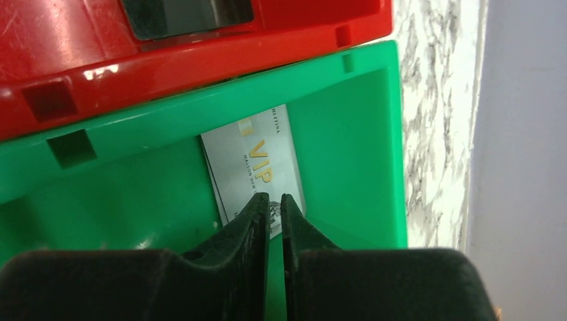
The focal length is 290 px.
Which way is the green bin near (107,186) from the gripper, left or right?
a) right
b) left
b
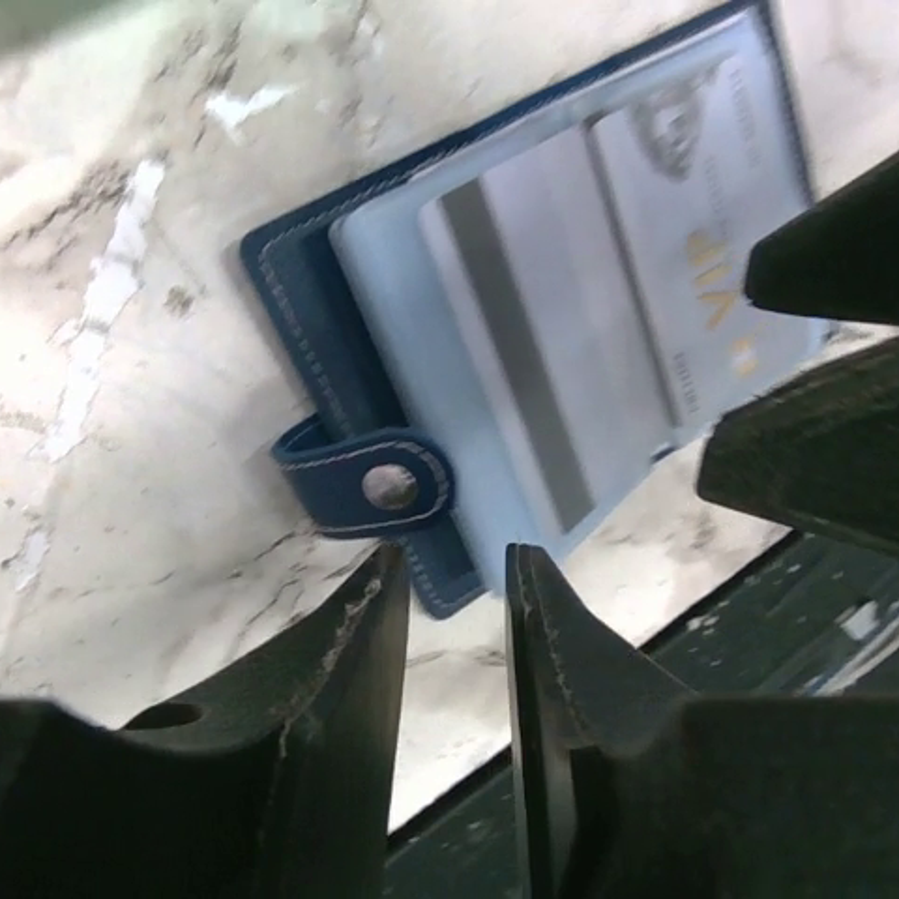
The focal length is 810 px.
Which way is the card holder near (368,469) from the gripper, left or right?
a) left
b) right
a
